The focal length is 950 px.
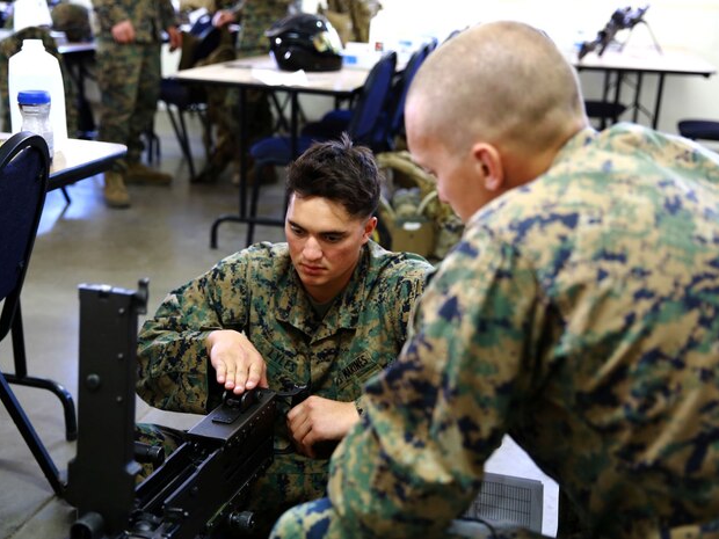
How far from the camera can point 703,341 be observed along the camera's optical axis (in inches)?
38.2

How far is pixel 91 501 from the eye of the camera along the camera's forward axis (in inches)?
46.9

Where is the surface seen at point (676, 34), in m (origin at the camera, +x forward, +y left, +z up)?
(7.24, -2.41, 1.79)

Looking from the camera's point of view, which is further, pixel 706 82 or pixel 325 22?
pixel 706 82

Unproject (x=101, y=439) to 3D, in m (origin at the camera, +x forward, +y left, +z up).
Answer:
(1.17, 0.32, -0.21)

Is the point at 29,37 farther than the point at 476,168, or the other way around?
the point at 29,37

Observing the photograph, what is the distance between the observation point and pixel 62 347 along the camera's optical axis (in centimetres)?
325

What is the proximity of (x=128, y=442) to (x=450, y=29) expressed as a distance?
6167mm

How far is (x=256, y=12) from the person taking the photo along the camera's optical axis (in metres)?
5.50

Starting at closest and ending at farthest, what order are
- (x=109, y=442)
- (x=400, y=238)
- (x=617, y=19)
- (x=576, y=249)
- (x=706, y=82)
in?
(x=576, y=249)
(x=109, y=442)
(x=400, y=238)
(x=617, y=19)
(x=706, y=82)

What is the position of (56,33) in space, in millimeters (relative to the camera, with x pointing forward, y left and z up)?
(6020, 1910, 1490)

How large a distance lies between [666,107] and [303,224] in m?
6.08

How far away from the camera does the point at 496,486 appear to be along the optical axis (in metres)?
1.76

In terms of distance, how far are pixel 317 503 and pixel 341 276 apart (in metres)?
0.86

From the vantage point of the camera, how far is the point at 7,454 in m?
2.53

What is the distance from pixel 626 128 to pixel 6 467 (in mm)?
1949

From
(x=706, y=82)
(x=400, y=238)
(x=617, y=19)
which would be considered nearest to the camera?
(x=400, y=238)

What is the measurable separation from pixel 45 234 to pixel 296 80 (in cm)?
143

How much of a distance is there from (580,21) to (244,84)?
397cm

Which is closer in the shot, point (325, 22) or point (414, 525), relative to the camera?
point (414, 525)

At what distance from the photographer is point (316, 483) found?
6.60ft

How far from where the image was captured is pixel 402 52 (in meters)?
5.50

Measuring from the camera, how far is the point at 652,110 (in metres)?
7.28
